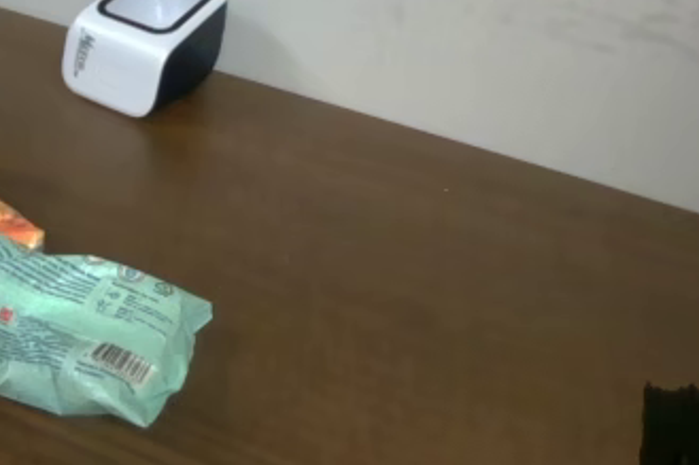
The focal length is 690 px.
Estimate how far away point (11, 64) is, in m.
0.576
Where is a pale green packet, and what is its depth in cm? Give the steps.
Pixel: (60, 328)
Edge pixels: (15, 398), (63, 254)
Apparent size = sqrt((63 - 15)**2 + (398 - 254)**2) = 152 px
Actual size ~ 6.5 cm
Distance from the camera = focal length * actual size / apparent size = 690 * 6.5 / 152 = 29.5 cm
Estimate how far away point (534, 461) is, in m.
0.315
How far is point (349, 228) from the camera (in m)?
0.457
